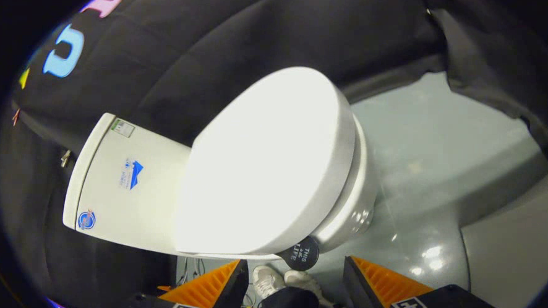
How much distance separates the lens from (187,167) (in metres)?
0.462

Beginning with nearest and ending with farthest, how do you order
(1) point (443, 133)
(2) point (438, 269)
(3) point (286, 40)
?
(2) point (438, 269)
(1) point (443, 133)
(3) point (286, 40)

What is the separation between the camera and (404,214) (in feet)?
1.160

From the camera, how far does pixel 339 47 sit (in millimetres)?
530

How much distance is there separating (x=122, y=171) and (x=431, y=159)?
69.8 cm

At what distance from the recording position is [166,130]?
2.572 ft

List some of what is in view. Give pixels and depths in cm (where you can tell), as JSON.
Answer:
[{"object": "tank", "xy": [125, 184], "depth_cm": 35.8}, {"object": "bowl", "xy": [355, 209]}]

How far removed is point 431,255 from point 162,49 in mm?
927

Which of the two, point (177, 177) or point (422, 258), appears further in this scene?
point (177, 177)

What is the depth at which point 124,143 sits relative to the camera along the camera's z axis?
0.392 metres

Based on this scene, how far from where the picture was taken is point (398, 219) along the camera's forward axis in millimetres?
359

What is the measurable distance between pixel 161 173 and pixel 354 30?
0.693 meters

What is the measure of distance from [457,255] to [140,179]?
70.8 cm

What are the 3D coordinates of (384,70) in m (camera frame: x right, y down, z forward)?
(0.380, -0.359, 0.595)

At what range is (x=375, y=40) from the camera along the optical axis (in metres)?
0.491

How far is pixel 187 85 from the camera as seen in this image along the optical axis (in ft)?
2.015

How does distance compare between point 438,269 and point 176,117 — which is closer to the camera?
point 438,269

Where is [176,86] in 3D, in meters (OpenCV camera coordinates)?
(-0.338, -0.275, 0.609)
